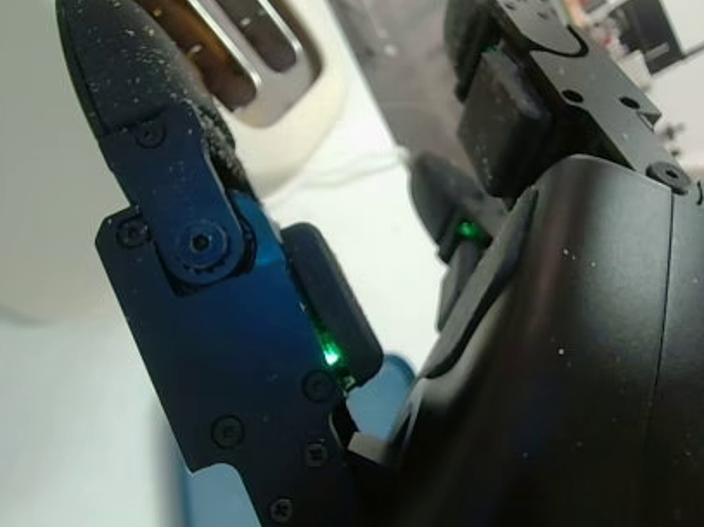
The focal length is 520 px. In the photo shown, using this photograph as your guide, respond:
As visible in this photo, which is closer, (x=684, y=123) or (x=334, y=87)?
(x=334, y=87)

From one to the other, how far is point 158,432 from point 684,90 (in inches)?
134.87

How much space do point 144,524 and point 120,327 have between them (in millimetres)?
101

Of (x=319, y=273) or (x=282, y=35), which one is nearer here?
(x=319, y=273)

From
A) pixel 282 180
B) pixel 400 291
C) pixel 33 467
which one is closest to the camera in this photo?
pixel 282 180

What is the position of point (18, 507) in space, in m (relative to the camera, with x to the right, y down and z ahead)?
(-0.135, 0.099, 0.221)

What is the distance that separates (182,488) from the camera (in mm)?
277

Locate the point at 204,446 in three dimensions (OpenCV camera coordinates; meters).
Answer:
(-0.019, 0.024, 0.070)

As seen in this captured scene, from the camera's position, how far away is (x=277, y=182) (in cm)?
19.1

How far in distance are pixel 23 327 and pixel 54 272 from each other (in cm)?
5.4

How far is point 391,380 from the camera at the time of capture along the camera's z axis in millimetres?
441

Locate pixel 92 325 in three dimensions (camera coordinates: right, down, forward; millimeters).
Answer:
(-132, 32, 280)

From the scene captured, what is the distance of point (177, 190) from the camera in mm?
72

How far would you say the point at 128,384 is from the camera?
0.281 m

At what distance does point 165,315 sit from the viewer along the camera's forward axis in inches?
2.80

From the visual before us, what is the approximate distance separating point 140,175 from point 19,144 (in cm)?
13.7

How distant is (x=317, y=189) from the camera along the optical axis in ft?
1.669

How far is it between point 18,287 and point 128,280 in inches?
7.51

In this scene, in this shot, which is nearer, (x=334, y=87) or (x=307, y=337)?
(x=307, y=337)

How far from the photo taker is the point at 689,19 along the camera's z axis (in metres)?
2.768

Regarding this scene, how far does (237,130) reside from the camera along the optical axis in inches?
6.88

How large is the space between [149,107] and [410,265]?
0.521 m

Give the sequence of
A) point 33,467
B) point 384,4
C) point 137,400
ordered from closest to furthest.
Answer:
point 33,467 → point 137,400 → point 384,4
